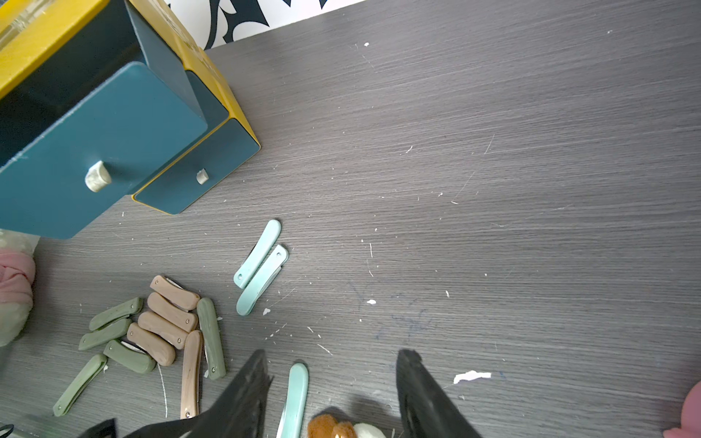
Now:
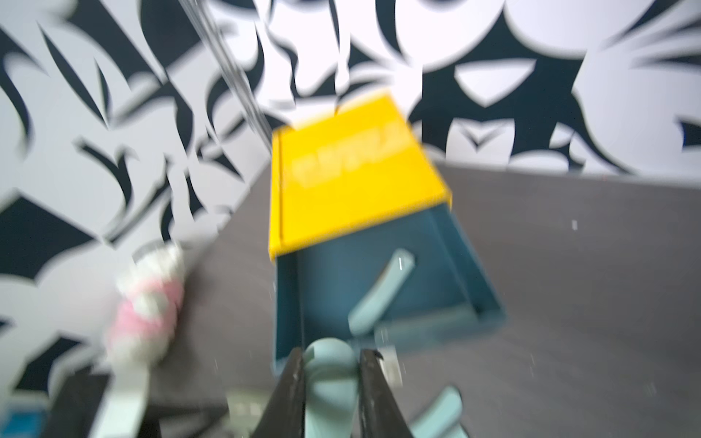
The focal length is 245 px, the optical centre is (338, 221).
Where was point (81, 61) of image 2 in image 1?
out of view
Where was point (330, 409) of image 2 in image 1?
moved
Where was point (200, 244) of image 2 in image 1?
hidden
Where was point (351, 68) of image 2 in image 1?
out of view
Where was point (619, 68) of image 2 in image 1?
out of view
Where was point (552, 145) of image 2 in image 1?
out of view
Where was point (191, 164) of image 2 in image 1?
out of view
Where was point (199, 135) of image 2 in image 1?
out of view
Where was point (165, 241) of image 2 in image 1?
out of view
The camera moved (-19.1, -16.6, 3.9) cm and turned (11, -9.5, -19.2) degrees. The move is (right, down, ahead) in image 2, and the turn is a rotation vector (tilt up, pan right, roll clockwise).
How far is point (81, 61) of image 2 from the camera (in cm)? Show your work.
Match in image 1: out of view, so can't triangulate
Depth by eye ≈ 41.9 cm
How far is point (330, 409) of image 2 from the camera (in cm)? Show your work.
Match in image 1: it moved, so can't triangulate
Depth by eye ≈ 8.5 cm
